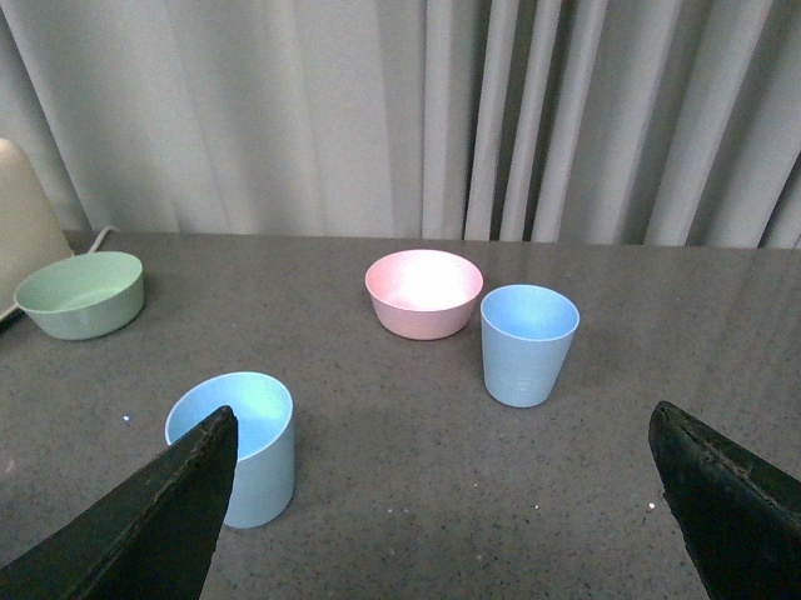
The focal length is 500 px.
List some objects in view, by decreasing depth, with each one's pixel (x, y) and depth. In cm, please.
- green bowl: [86, 296]; 56.7 cm
- pink bowl: [416, 294]; 55.9 cm
- light blue cup: [528, 330]; 43.9 cm
- light blue cup: [263, 486]; 31.1 cm

